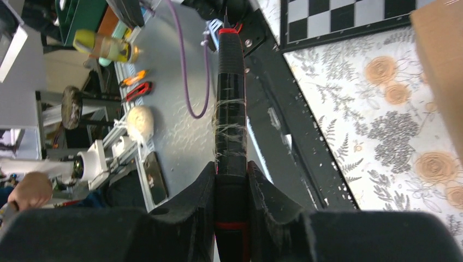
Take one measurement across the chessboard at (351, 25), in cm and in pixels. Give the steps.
True span ~ 18.4 cm
Edge pixels: (280, 25), (404, 25)
Span in the image = 404 - 280 = 124 px
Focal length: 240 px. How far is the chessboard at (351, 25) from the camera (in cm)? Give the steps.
Distance = focal length * true span / span in the image = 240 * 18.4 / 124 = 35.6 cm
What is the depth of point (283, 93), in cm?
43.5
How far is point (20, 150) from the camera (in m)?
2.318
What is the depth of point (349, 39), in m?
0.363
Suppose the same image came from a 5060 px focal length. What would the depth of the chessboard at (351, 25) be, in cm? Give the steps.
Distance = focal length * true span / span in the image = 5060 * 18.4 / 124 = 750.8 cm
